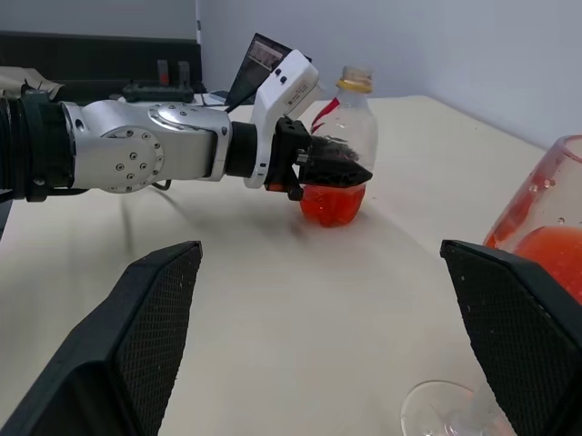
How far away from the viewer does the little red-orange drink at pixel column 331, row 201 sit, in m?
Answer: Roughly 0.35 meters from the viewpoint.
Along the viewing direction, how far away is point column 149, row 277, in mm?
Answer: It's about 72 millimeters away.
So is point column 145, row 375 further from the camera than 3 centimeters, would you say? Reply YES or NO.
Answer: YES
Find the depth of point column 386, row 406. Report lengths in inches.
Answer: It's 9 inches away.
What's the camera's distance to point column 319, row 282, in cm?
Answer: Estimated at 30 centimeters.
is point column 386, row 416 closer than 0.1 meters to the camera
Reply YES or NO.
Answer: NO
